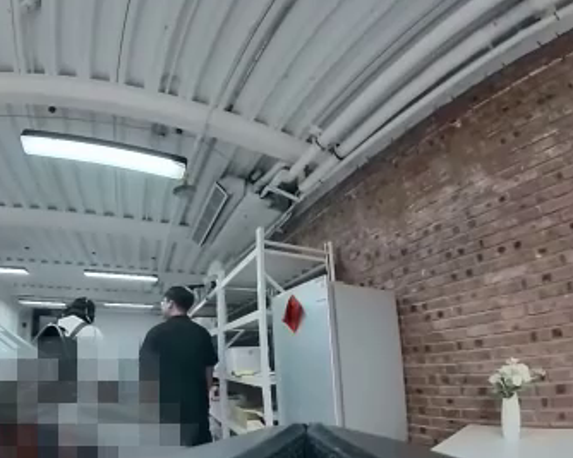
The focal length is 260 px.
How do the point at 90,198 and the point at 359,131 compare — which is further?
the point at 90,198

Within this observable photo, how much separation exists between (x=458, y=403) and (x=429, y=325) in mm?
454

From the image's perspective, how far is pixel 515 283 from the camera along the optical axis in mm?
913

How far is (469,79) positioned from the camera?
4.353ft

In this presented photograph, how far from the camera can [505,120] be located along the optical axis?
3.725ft

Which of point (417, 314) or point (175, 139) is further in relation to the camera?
point (175, 139)

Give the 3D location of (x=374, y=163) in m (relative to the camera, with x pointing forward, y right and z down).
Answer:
(1.948, 0.652, -0.510)

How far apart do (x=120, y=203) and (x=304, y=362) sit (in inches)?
115.02

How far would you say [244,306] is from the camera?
334.4 cm

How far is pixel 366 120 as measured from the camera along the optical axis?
1.711m

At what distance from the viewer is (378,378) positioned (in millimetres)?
1095

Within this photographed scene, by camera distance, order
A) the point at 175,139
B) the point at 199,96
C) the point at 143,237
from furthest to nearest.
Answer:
1. the point at 143,237
2. the point at 175,139
3. the point at 199,96

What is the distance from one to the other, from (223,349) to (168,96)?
2.096m

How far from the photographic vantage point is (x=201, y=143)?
91.20 inches

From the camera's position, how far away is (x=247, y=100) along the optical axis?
2005 mm

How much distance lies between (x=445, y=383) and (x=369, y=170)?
1561 mm

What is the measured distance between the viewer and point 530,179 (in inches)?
38.01

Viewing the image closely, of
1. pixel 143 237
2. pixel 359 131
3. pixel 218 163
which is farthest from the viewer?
pixel 143 237

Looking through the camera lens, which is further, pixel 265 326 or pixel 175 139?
pixel 175 139

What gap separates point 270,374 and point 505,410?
1233 mm

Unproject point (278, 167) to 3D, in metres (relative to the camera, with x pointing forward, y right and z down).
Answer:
(2.320, -0.069, -0.536)

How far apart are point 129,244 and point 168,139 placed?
241.3cm

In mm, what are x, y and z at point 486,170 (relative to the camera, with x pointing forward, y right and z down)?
(1180, 1022, -362)
